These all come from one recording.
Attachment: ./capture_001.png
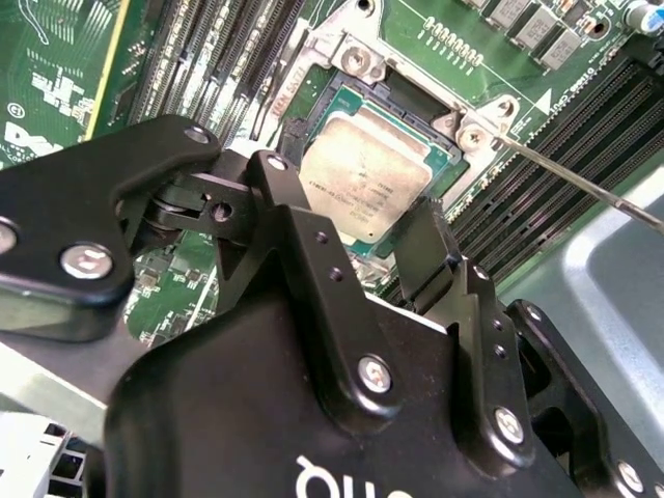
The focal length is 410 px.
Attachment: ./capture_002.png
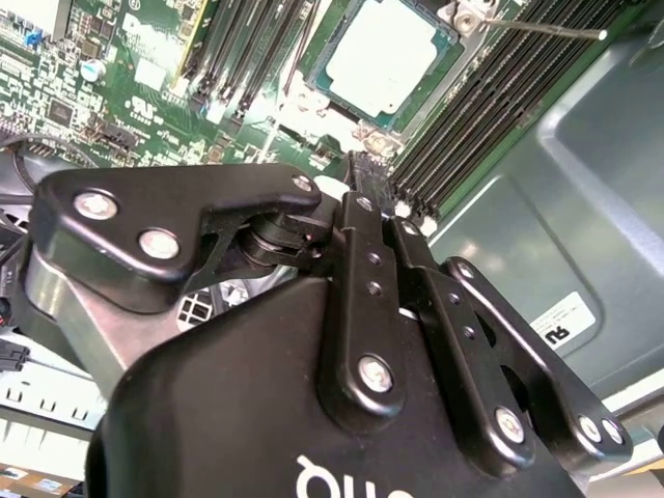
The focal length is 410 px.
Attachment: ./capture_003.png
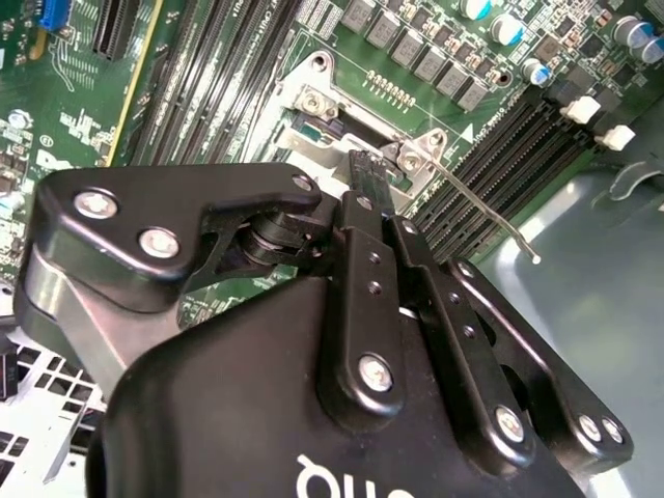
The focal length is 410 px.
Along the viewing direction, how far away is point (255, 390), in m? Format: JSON {"value_m": 0.063}
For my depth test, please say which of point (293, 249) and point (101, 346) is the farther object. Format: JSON {"value": "point (293, 249)"}
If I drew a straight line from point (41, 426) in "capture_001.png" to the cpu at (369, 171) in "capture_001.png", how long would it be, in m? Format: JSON {"value_m": 0.225}
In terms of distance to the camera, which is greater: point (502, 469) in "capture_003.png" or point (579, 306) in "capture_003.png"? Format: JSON {"value": "point (579, 306) in \"capture_003.png\""}
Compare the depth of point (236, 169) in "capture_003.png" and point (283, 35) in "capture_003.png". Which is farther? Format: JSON {"value": "point (283, 35) in \"capture_003.png\""}
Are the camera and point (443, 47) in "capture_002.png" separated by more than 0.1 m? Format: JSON {"value": true}
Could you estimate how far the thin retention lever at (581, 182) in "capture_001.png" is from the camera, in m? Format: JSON {"value_m": 0.106}
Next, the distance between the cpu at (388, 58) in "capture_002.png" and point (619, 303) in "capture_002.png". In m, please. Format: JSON {"value_m": 0.143}
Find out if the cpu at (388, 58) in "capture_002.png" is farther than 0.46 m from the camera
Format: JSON {"value": false}
